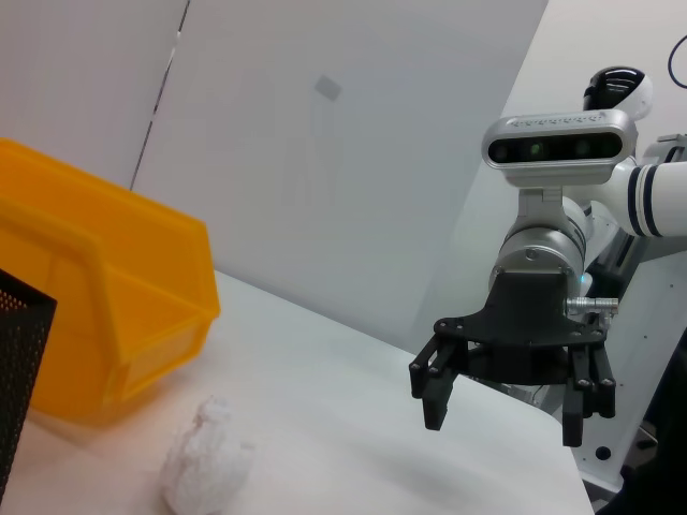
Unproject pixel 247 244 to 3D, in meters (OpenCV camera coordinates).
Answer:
(-0.111, -0.020, 0.820)

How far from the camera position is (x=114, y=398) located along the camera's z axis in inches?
15.11

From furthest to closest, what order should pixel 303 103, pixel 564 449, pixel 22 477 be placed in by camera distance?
pixel 303 103 > pixel 564 449 > pixel 22 477

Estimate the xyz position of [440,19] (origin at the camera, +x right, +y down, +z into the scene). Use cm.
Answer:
(11.9, -27.4, 75.0)

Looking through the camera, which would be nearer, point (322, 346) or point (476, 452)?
point (476, 452)

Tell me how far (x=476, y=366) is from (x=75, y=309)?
0.242m

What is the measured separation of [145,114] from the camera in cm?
79.3

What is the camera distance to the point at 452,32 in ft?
2.465

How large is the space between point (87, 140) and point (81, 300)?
380 millimetres

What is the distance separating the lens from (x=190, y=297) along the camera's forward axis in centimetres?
49.1

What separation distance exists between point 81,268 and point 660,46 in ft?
7.128

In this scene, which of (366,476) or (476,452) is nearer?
(366,476)

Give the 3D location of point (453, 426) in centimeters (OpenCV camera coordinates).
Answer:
(11.1, 15.7, 61.8)

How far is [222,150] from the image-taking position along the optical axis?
2.641 feet

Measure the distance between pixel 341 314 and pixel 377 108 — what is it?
256 mm

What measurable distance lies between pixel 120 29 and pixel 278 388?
405mm

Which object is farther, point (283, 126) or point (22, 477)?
point (283, 126)

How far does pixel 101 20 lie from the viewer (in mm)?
642

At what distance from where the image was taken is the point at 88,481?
1.174 feet

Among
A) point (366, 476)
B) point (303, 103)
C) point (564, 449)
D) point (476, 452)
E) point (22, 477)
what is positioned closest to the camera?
point (22, 477)

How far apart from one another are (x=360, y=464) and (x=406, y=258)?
1.169 feet

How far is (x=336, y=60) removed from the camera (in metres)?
0.770

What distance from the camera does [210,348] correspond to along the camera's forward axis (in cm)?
58.6
